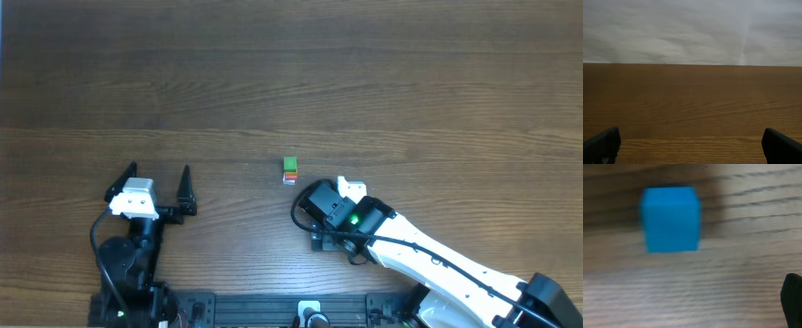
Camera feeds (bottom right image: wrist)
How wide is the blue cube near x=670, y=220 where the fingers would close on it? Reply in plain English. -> Approximately 2.8 cm.
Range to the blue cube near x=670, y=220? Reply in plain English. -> About 10.5 cm.
